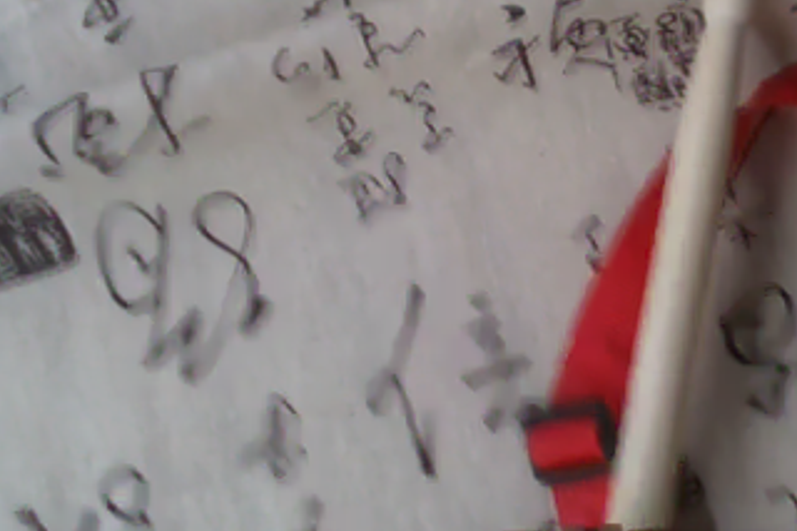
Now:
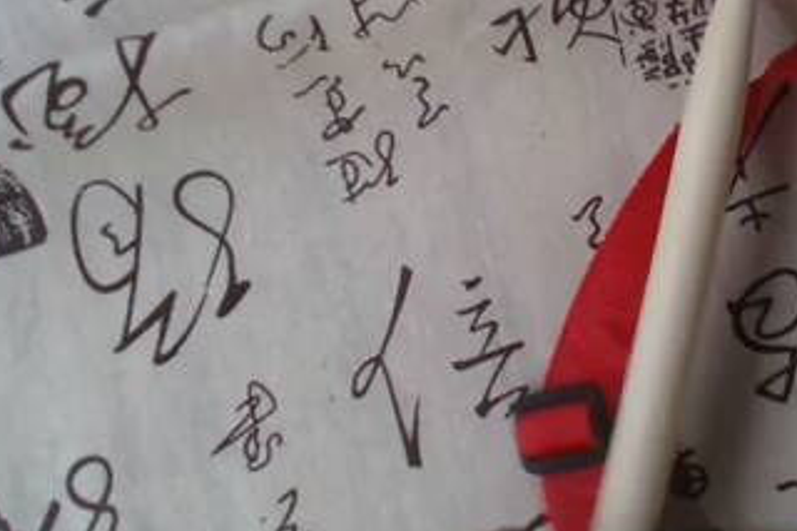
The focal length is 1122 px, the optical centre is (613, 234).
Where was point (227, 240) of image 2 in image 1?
[246, 259]
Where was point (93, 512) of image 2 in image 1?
[130, 523]
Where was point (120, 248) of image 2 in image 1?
[145, 266]
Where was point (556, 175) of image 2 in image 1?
[554, 195]
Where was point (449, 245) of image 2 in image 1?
[455, 262]
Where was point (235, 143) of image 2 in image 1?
[252, 166]
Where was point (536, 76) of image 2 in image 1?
[535, 100]
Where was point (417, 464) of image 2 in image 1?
[431, 476]
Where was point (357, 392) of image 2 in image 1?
[371, 405]
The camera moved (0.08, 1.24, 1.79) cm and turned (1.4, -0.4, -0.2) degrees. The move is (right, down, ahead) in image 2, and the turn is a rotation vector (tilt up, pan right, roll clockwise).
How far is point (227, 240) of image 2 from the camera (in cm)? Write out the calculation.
Match in image 1: (246, 259)
Lens distortion: small
Without the rotation = (246, 259) rotated by (-1.4, 0.4, 0.2) degrees = (254, 285)
Shift in y = 285 − 240 = 45 px
Pixels from centre = 285 − 234 = 51 px
Depth = (focal length × move down − pixels from centre × move ahead) ÷ shift = (1122 × 1.24 − 51 × 1.79) ÷ 45 = (1391.28 − 91.29) ÷ 45 = 1299.99 ÷ 45 = 28.9 cm
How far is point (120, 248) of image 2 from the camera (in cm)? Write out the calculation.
Match in image 1: (145, 266)
Lens distortion: small
Without the rotation = (145, 266) rotated by (-1.4, 0.4, 0.2) degrees = (154, 292)
Shift in y = 292 − 248 = 44 px
Pixels from centre = 292 − 234 = 58 px
Depth = (focal length × move down − pixels from centre × move ahead) ÷ shift = (1122 × 1.24 − 58 × 1.79) ÷ 44 = (1391.28 − 103.82) ÷ 44 = 1287.46 ÷ 44 = 29.3 cm
